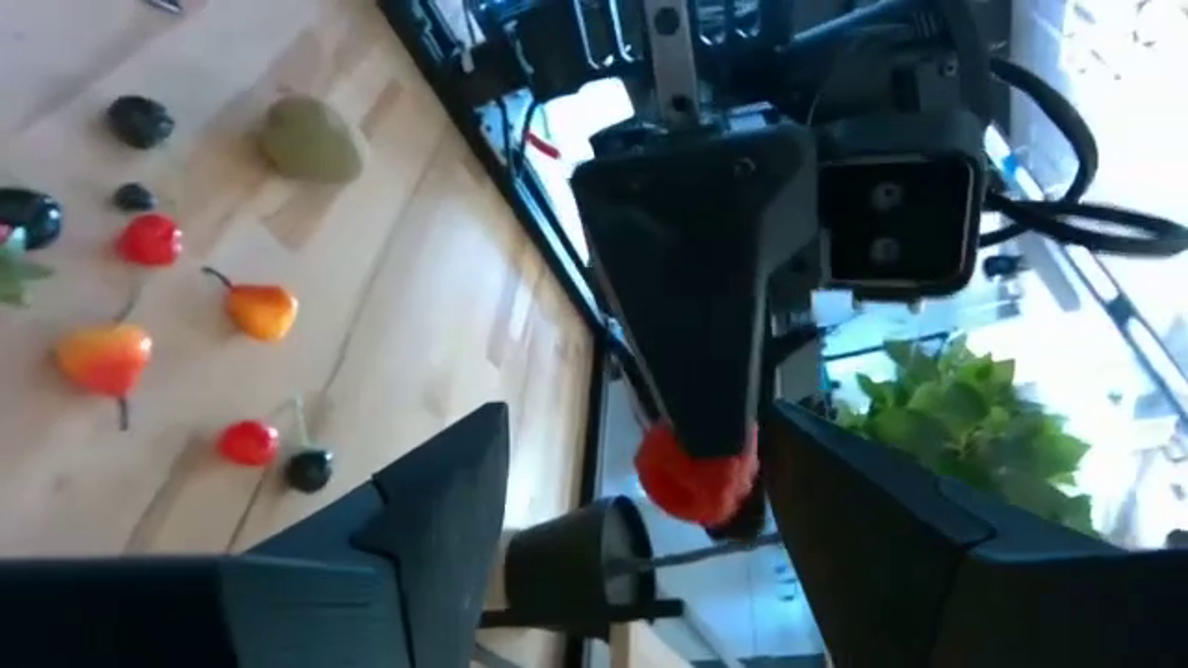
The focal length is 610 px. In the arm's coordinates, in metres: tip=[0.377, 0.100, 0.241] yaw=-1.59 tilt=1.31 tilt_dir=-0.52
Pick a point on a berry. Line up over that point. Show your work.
Berry: at (697, 472)
Spot straight below the gripper: left of the picture
Error right in the picture ≈ 0.013 m
Error up in the picture ≈ -0.004 m
Picture right, in the arm's axes = (cos(yaw), sin(yaw)) = (cos(-1.59), sin(-1.59)) = (-0.019, -1.000)
Picture up, in the arm's axes = (-sin(yaw), cos(yaw)) = (1.000, -0.019)
Move = error right × picture right + error up × picture up = 0.013 × (-0.019, -1.000) + (-0.004) × (1.000, -0.019) = (-0.004, -0.013) m
Goal = tip + move = (0.377, 0.100) + (-0.004, -0.013) = (0.373, 0.087) m
Length of the move = √((-0.004)² + (-0.013)²) = 0.014 m
Lined up already (within 0.02 m)? 0.014 < 0.02, so yes
